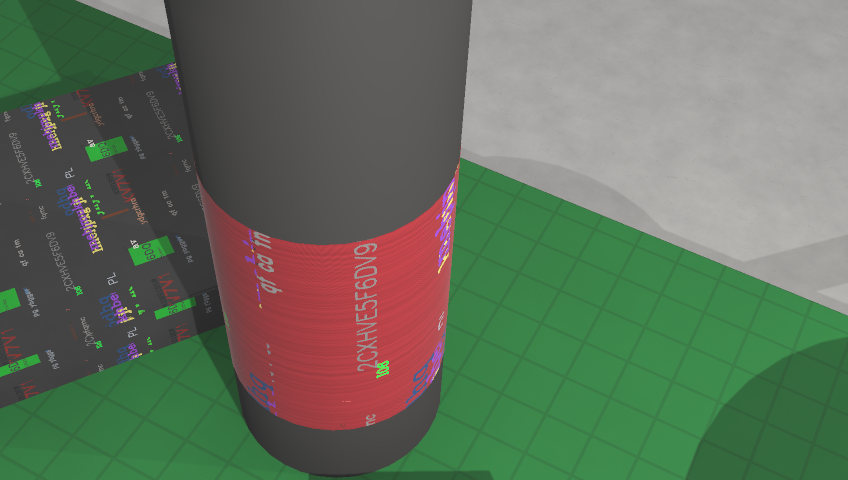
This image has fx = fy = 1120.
Pixel (646, 4) and pixel (290, 12): distance?
1) 121.1 cm
2) 188.9 cm
3) 294.7 cm
2
Range to pixel (452, 373)?
1) 49.8 cm
2) 73.5 cm
1
Is pixel (646, 4) less than 130 cm from the camera?
1) Yes
2) No
2
Which sits in front relative to the camera, pixel (244, 23) or pixel (467, 206)?
1) pixel (467, 206)
2) pixel (244, 23)
2
